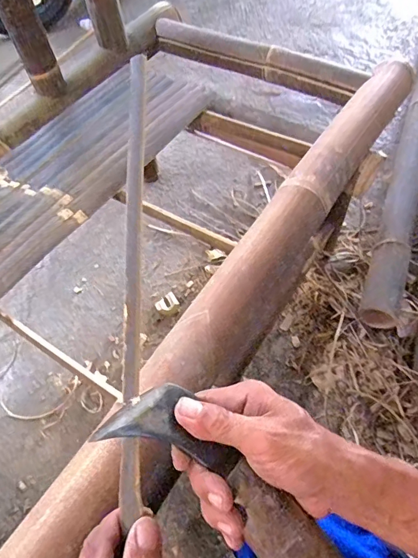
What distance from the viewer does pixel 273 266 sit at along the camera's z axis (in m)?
0.56

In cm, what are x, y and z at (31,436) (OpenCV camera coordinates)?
(-33.1, 29.4, 79.9)

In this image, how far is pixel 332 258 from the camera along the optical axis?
923 mm

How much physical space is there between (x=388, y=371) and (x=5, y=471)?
720mm

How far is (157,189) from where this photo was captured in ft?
3.71

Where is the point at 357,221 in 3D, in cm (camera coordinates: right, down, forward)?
(35.6, -13.8, 102.5)

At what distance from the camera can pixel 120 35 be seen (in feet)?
2.73

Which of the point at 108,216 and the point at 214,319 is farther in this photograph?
the point at 108,216

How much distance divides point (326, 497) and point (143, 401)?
0.459 feet

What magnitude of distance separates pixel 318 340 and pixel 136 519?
0.64m

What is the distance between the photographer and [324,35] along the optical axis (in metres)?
1.48

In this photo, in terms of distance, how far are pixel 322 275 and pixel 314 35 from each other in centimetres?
102.0

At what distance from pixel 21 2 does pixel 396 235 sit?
0.82 m

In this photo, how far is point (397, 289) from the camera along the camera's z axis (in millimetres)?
808

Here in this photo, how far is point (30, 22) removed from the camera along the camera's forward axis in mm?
695

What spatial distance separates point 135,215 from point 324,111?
1.10 metres

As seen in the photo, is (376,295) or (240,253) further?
(376,295)

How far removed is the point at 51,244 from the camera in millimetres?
602

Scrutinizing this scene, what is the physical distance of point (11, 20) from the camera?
687 millimetres

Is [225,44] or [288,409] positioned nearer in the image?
[288,409]

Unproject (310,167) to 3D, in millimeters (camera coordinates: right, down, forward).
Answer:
(148, -163, 624)

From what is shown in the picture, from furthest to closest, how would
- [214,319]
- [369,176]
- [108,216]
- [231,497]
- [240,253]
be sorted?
1. [108,216]
2. [369,176]
3. [240,253]
4. [214,319]
5. [231,497]

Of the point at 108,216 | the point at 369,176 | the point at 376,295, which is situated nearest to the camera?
the point at 369,176
